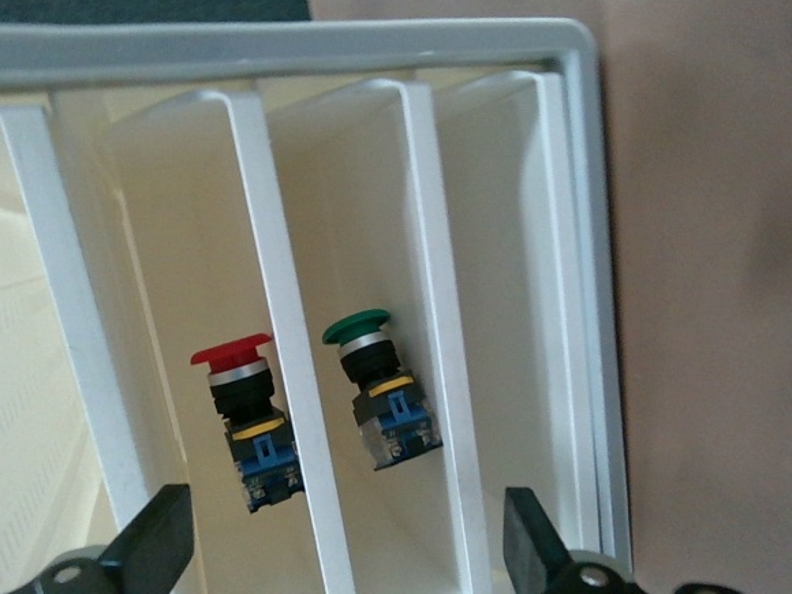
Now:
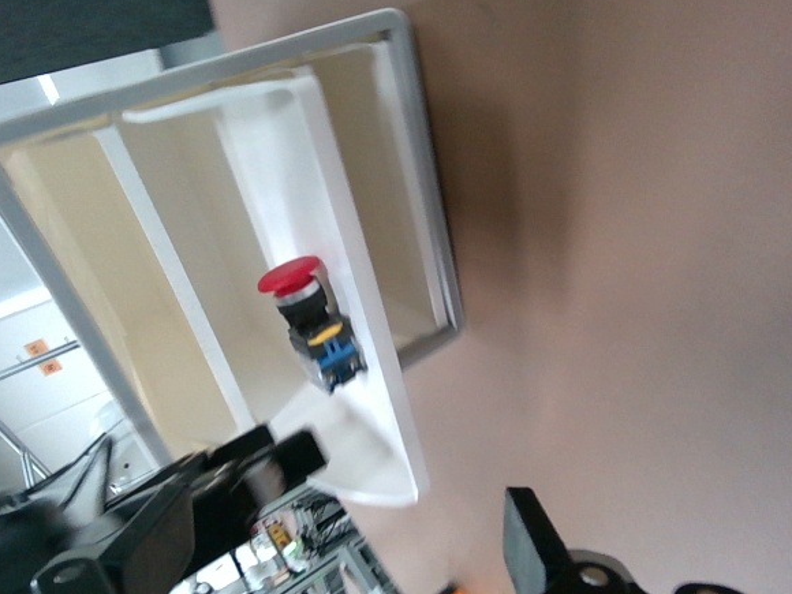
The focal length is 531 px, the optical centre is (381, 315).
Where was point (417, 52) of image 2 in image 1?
[603, 101]
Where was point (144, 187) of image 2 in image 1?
[73, 235]
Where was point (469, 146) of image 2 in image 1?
[700, 253]
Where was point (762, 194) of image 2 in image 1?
out of view
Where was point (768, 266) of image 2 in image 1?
out of view
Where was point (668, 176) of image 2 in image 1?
out of view
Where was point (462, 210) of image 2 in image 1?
[661, 372]
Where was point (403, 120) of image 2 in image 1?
[568, 207]
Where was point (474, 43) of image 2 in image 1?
[753, 48]
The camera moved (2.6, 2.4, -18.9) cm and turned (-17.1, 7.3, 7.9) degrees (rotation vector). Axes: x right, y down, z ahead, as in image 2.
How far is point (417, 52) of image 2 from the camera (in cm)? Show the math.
In image 1: (603, 101)
Lens distortion: small
With the camera's turn undone = (603, 101) rotated by (17.1, -7.3, -7.9) degrees = (515, -130)
Parallax in y = -130 - 52 = -182 px
Pixels from centre = -130 - 315 = -445 px
Depth = (focal length · move down - pixels from centre · move ahead) / parallax = (531 · 2.4 - (-445) · (-18.9)) / (-182) = (1274.4 - 8410.5) / (-182) = -7136.1 / (-182) = 39.2 cm
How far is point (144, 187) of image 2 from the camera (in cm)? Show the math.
In image 1: (73, 235)
Lens distortion: small
With the camera's turn undone = (73, 235) rotated by (17.1, -7.3, -7.9) degrees = (-81, 102)
Parallax in x = -81 - 144 = -225 px
Pixels from centre = -81 - 381 = -462 px
Depth = (focal length · move right - pixels from centre · move ahead) / parallax = (531 · 2.6 - (-462) · (-18.9)) / (-225) = (1380.6 - 8731.8) / (-225) = -7351.2 / (-225) = 32.7 cm
